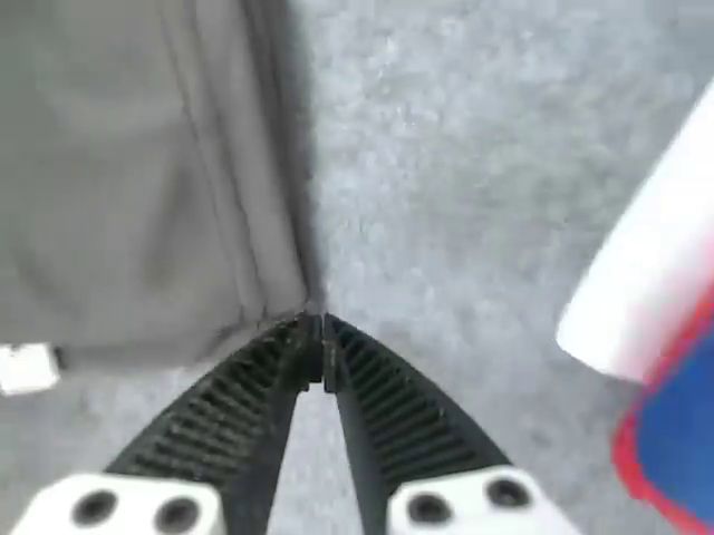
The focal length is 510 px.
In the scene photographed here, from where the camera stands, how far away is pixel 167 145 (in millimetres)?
139

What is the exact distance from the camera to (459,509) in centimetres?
7.3

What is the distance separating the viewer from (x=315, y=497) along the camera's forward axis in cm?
18.6

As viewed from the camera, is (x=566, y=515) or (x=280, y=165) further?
(x=566, y=515)

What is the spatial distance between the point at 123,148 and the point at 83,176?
1.5cm

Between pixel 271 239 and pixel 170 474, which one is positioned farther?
pixel 271 239

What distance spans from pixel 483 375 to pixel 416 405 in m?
0.070

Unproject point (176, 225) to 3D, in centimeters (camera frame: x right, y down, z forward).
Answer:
(-5.0, -1.0, 14.8)

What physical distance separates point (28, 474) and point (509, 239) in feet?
0.628

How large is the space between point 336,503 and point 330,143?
5.15 inches

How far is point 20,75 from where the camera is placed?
134 mm

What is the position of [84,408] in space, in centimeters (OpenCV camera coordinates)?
(-9.2, 5.1, 17.5)

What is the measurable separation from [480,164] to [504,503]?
8.7 centimetres

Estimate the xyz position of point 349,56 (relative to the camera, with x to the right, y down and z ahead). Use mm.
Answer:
(0, -52, 128)

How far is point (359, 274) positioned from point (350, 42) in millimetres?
63

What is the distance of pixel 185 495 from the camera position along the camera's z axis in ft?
0.241

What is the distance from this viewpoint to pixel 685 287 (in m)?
0.129

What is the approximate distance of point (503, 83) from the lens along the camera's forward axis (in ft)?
0.422

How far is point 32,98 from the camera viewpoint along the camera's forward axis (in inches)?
5.34

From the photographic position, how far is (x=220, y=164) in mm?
140

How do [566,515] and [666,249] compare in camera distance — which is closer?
[666,249]

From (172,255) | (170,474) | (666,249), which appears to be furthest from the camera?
(172,255)

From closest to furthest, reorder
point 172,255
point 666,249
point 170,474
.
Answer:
1. point 170,474
2. point 666,249
3. point 172,255
